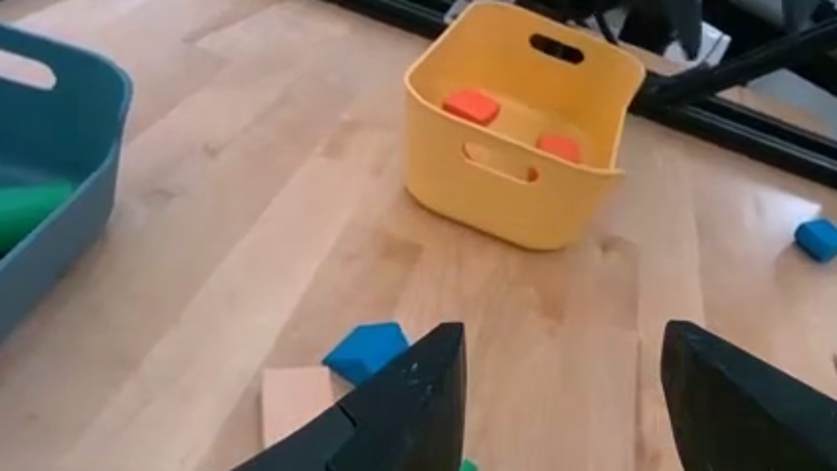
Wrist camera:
(1) Tapping the yellow plastic bin at (560, 78) on its right edge sends it which way, toward the centre or away from the centre of the image?
Solution: Toward the centre.
(2) With 12 o'clock as straight ahead, which is closer to the direction of the yellow plastic bin at (560, 78) for a viewer at the camera looking where it looks: 9 o'clock or 3 o'clock?
Solution: 3 o'clock.
